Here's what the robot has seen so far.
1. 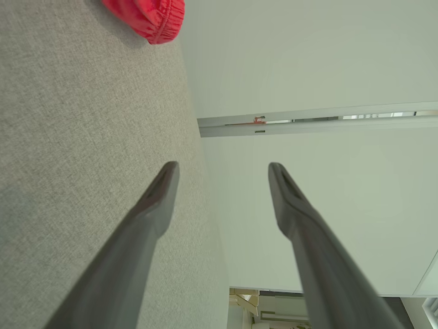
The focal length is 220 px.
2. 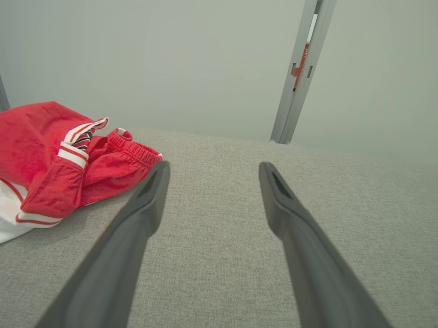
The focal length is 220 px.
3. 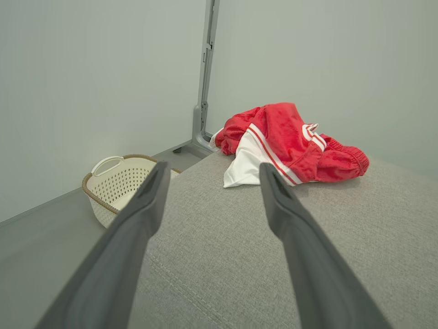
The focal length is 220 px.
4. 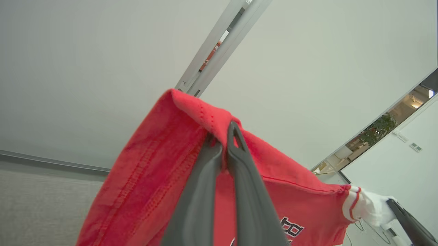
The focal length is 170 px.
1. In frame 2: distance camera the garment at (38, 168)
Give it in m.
About 0.219 m
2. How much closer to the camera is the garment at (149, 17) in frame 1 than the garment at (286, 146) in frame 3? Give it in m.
0.177 m
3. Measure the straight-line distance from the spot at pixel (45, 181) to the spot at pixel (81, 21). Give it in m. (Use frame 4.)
About 0.307 m
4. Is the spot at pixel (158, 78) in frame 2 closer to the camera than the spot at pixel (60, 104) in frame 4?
No
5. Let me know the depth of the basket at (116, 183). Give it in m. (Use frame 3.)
About 0.739 m
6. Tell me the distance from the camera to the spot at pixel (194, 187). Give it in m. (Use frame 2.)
About 0.311 m
